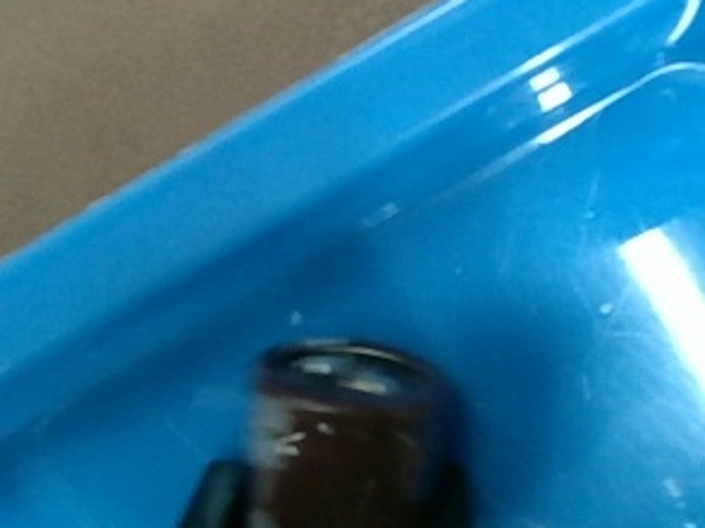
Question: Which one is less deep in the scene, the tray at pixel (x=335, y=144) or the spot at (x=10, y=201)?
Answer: The tray at pixel (x=335, y=144) is in front.

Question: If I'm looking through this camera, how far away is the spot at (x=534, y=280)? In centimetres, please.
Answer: The spot at (x=534, y=280) sits about 14.8 cm away.

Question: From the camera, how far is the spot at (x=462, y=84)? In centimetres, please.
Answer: Somewhere near 11.2 cm.

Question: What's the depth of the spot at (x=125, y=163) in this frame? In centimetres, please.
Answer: Estimated at 15.1 cm.

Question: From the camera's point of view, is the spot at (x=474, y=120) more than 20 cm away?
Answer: No

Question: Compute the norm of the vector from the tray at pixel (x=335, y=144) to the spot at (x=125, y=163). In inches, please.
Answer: I get 2.0 in.

